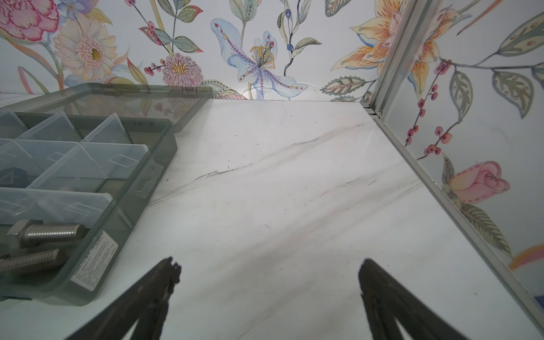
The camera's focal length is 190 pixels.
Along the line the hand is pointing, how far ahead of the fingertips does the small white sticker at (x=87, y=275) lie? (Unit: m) 0.032 metres.
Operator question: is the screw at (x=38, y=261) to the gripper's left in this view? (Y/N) Y.
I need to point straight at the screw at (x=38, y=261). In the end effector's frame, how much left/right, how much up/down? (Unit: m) 0.191 metres left, then 0.057 metres down.
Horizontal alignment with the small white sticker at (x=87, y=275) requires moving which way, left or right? Left.
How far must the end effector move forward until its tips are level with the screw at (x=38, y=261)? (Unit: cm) 4.8 centimetres.
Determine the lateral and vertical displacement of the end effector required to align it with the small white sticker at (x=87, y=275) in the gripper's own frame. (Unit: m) 0.133 metres left, then 0.051 metres down.
